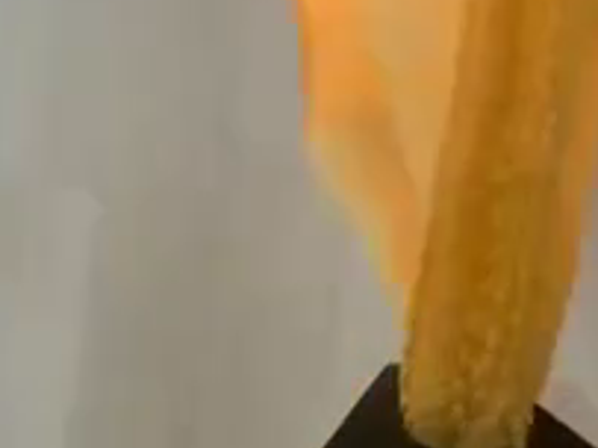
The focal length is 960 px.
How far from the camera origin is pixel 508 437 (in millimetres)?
84

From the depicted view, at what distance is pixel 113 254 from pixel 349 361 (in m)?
0.091

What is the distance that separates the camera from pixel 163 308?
32.0cm

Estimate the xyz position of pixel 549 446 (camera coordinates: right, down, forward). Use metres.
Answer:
(0.022, 0.020, 0.082)

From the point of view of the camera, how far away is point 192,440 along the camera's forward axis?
0.317m

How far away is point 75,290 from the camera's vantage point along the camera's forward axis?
335mm

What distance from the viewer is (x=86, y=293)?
1.092 feet

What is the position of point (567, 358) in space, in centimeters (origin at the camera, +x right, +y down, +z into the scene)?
(7.5, 3.7, 26.1)

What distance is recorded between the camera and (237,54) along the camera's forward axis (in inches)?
11.95

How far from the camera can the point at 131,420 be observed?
1.073 ft

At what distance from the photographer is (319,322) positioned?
0.295 m

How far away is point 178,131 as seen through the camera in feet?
1.031

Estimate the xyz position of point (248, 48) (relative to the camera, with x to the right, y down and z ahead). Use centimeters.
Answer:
(-1.5, -5.5, 30.2)

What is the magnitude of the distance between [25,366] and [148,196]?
0.268ft
